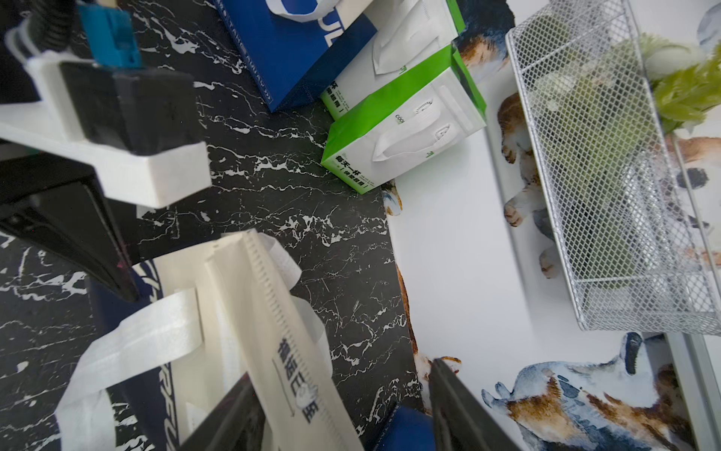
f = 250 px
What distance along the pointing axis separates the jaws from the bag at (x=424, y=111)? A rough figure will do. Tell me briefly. That'd be 321 mm.
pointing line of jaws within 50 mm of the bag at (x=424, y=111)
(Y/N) N.
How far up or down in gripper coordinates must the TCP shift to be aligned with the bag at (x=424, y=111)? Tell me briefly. Shift 67 mm up.
